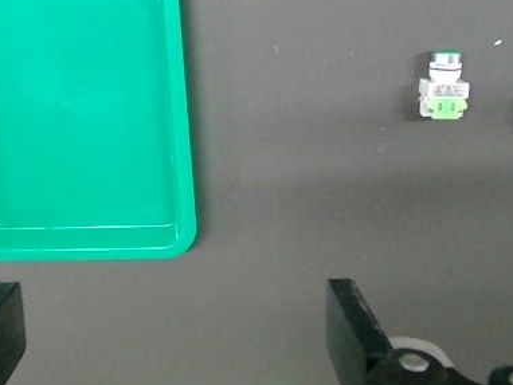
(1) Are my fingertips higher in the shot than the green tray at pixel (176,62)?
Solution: no
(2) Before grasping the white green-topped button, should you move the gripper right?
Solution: yes
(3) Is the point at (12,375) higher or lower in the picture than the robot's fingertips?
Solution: lower
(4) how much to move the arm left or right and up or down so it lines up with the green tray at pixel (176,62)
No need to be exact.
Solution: left by 1 inch, up by 3 inches
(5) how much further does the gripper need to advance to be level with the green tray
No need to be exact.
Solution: 13 inches
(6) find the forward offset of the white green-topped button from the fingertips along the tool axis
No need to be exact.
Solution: 13 inches
